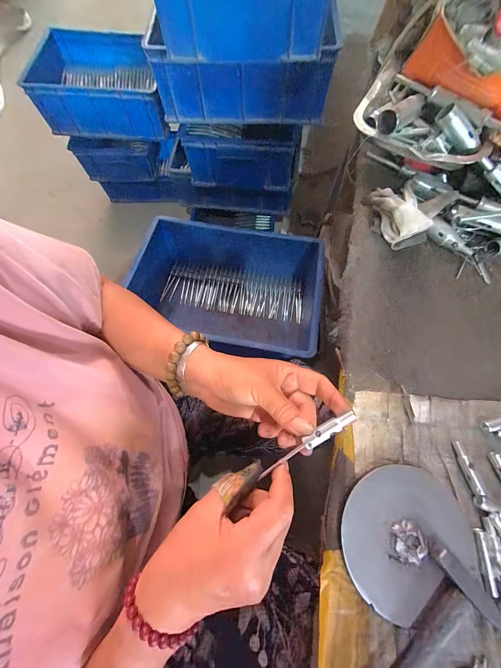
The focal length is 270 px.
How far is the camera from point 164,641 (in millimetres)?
194

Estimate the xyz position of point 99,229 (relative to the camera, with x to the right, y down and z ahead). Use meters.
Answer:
(-0.737, -0.509, 1.293)

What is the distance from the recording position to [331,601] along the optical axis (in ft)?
0.790

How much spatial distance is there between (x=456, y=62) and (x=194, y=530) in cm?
59.8

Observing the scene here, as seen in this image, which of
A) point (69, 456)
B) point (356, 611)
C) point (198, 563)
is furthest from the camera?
point (356, 611)

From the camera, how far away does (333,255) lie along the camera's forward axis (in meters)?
0.799

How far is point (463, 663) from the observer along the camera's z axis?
233 millimetres

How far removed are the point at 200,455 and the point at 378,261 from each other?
0.403m

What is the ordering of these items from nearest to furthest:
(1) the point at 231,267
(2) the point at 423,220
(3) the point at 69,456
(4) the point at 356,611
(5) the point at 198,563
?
(5) the point at 198,563, (3) the point at 69,456, (4) the point at 356,611, (2) the point at 423,220, (1) the point at 231,267

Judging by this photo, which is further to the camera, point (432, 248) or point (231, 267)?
point (231, 267)

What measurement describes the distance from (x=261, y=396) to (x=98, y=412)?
0.160 m

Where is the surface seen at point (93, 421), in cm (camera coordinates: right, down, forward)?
(-15.0, 8.3, 25.3)

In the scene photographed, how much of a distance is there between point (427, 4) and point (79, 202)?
132.3cm

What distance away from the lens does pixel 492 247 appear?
0.363 metres

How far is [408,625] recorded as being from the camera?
231mm

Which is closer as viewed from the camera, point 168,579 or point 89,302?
point 168,579

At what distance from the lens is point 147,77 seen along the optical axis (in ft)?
2.885

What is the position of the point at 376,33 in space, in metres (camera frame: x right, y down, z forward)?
(0.219, -0.522, 0.461)

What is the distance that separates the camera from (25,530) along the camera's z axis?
188mm

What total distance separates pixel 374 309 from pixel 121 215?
4.304ft

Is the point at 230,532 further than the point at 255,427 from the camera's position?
No

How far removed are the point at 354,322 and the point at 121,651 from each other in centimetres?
36.4

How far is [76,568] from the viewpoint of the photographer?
219mm
